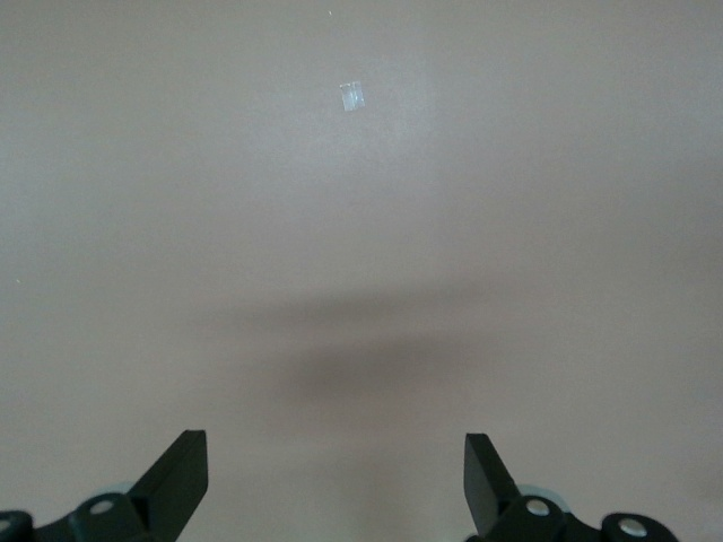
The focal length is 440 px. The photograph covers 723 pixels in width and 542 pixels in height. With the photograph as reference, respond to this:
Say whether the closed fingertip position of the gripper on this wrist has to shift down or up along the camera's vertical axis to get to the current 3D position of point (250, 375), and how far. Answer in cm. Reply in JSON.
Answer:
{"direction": "down", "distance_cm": 6.7}

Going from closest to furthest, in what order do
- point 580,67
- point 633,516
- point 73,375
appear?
point 633,516
point 580,67
point 73,375

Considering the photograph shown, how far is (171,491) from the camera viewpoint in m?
0.123

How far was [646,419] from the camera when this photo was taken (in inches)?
22.92

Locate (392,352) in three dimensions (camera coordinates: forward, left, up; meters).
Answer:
(0.562, -0.035, -0.099)

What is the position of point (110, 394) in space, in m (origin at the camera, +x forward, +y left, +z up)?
(0.569, 0.334, -0.156)

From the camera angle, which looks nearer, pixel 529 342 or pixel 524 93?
pixel 524 93

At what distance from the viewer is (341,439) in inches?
22.98

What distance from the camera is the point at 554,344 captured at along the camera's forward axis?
562 millimetres

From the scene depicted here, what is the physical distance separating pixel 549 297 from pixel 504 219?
4.57 inches

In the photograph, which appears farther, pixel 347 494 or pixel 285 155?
pixel 347 494

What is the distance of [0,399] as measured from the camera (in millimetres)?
569

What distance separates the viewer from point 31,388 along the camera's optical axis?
0.567 meters

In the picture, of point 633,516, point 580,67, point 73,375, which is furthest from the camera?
point 73,375

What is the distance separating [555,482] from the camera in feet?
1.961

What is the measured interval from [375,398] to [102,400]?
1.179 ft

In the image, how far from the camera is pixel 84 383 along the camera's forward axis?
22.29 inches

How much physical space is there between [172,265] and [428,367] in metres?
0.347

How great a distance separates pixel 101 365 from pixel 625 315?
677mm

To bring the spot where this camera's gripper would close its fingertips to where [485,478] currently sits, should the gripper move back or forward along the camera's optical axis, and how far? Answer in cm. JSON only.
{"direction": "back", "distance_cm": 4.3}

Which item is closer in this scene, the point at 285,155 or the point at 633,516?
the point at 633,516

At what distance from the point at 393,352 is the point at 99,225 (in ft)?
1.297

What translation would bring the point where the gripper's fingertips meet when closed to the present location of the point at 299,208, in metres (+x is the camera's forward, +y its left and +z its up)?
(0.364, 0.068, 0.144)

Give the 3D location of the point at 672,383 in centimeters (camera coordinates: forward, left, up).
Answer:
(57.3, -40.7, -14.2)

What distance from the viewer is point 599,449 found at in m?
0.590

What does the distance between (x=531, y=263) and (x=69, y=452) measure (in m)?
0.656

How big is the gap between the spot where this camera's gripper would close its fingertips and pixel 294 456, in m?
0.468
